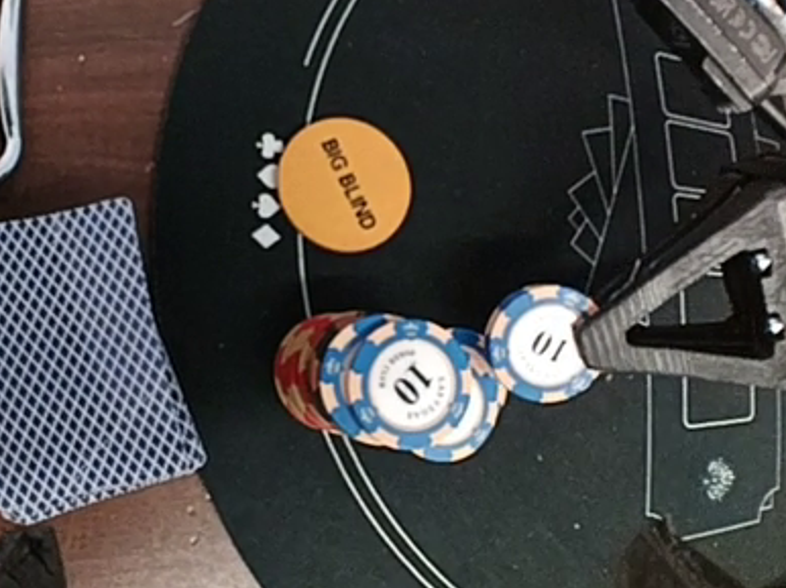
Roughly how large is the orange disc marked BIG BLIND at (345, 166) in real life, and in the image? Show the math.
Real size: about 4.8 cm
Edge pixels: (345, 119), (345, 251)
Size in the image = 251 - 119 = 132 px
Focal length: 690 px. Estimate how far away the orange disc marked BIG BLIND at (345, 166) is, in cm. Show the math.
Distance = focal length * real size / size in the image = 690 * 4.8 / 132 = 25.1 cm
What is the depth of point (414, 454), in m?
0.23
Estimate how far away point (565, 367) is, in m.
0.21
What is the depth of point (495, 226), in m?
0.26
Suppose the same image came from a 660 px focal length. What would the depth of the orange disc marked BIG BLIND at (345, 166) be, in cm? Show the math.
Distance = focal length * real size / size in the image = 660 * 4.8 / 132 = 24.0 cm
